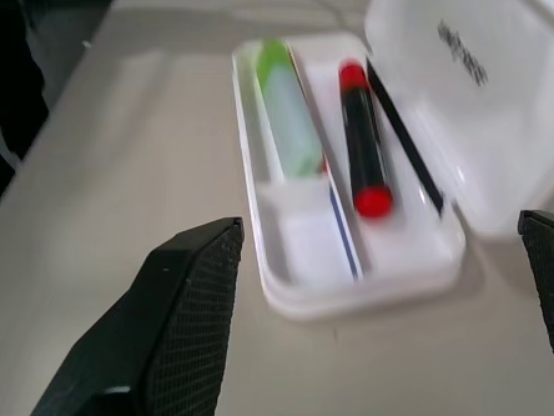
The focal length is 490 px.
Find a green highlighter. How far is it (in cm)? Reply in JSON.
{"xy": [296, 139], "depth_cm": 24.5}
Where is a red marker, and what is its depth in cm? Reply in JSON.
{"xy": [371, 191], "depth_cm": 21.6}
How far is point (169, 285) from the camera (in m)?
0.069
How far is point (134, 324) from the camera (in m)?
0.063
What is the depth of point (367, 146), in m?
0.238
